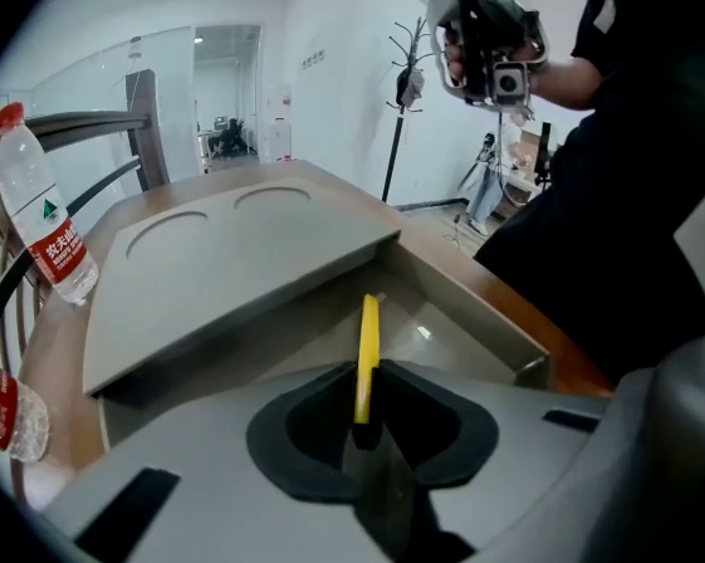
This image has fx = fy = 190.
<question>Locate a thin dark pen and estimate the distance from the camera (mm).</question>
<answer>No thin dark pen in view, so I can't say.</answer>
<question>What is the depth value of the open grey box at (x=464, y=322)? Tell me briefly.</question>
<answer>Close to 146 millimetres.</answer>
